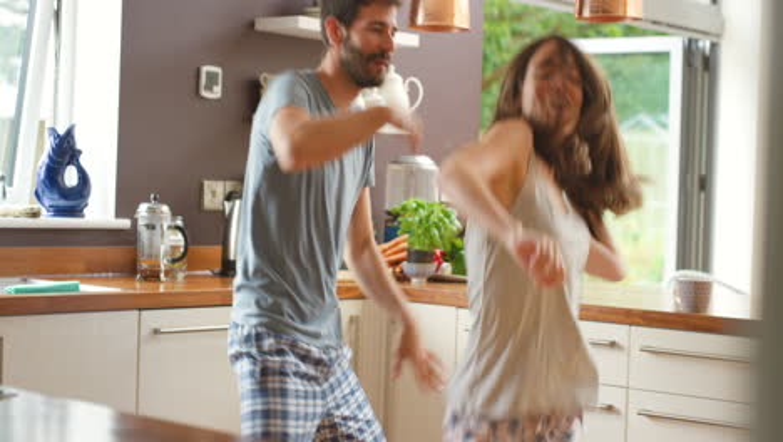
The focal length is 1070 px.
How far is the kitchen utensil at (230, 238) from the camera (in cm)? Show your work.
Endpoints: (232, 190), (228, 276)
Real size: about 28.8 cm
Apparent size = sqrt((232 - 228)^2 + (276 - 190)^2) = 86 px
Depth = focal length * real size / apparent size = 1070 * 28.8 / 86 = 358.3 cm
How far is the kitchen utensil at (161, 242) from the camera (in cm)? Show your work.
Endpoints: (156, 194), (159, 281)
Real size: about 27.6 cm
Apparent size = sqrt((159 - 156)^2 + (281 - 194)^2) = 87 px
Depth = focal length * real size / apparent size = 1070 * 27.6 / 87 = 339.4 cm
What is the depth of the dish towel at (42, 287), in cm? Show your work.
Endpoints: (5, 288), (80, 286)
Real size: about 19.8 cm
Apparent size = sqrt((80 - 5)^2 + (288 - 286)^2) = 75 px
Depth = focal length * real size / apparent size = 1070 * 19.8 / 75 = 282.5 cm
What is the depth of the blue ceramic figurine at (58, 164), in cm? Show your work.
Endpoints: (71, 124), (67, 217)
Real size: about 29.2 cm
Apparent size = sqrt((71 - 67)^2 + (217 - 124)^2) = 93 px
Depth = focal length * real size / apparent size = 1070 * 29.2 / 93 = 336.0 cm
